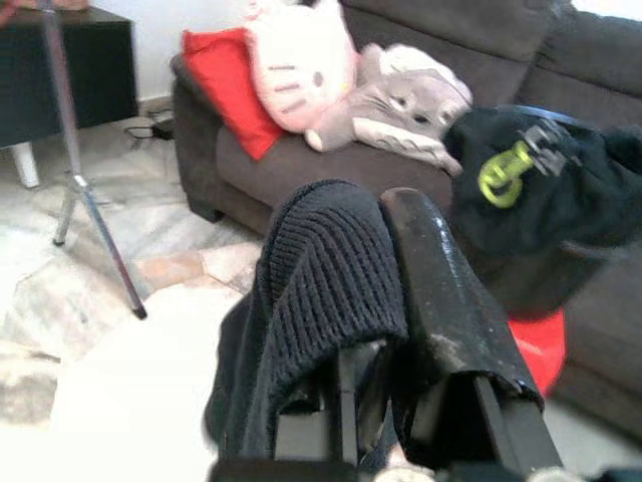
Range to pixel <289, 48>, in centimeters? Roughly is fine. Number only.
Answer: 98
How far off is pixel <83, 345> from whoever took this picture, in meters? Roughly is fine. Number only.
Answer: 0.96
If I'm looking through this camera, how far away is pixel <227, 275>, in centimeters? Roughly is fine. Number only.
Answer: 125
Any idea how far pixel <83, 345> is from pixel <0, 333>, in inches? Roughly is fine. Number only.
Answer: 7
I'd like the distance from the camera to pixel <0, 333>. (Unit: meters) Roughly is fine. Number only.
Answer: 0.94
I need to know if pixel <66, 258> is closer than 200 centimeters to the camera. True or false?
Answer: true
